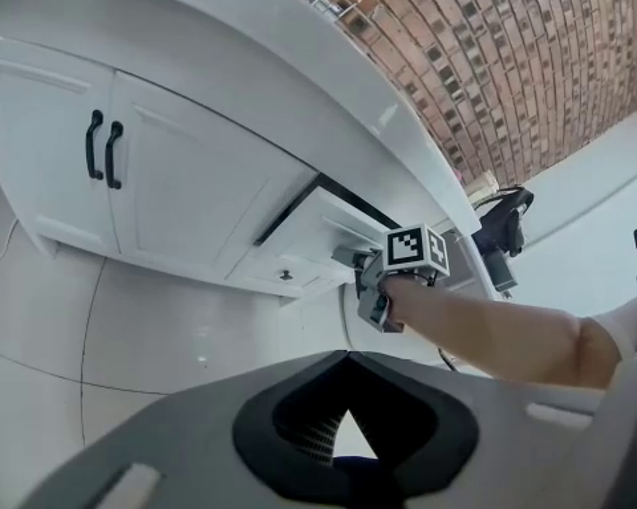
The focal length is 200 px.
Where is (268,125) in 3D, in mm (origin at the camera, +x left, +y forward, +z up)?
(65, 223, 160)

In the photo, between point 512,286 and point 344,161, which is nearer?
point 344,161

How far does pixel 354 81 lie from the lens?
15.7 cm

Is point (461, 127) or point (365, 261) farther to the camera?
point (461, 127)

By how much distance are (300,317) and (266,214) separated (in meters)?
0.661

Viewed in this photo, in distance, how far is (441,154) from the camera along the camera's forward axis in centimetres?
23.7

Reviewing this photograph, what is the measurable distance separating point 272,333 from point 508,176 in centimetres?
163.3

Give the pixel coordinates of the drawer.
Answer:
(313,228)

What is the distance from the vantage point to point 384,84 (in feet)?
0.516

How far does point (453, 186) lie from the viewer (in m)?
0.284

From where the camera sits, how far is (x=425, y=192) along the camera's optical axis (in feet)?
1.084

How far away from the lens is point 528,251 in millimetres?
821

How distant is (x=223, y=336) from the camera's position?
66.0 cm

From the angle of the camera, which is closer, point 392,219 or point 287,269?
point 392,219

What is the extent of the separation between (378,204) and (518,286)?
1175mm

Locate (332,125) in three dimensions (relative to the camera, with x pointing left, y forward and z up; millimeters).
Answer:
(-15, 226, 164)

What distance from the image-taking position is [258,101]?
19.5 centimetres

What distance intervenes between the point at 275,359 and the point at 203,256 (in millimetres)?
510
